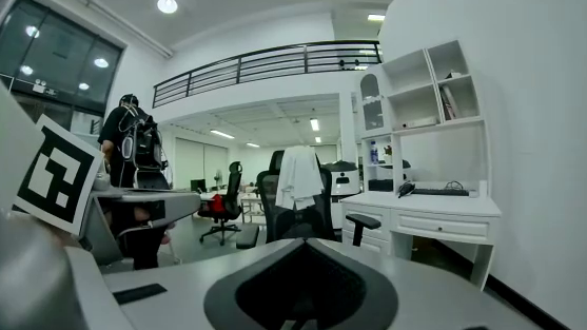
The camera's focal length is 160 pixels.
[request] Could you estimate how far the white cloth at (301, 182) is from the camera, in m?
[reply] 1.016 metres.
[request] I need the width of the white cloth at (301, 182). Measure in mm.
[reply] Approximately 270 millimetres.
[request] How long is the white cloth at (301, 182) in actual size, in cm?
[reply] Roughly 43.3 centimetres.
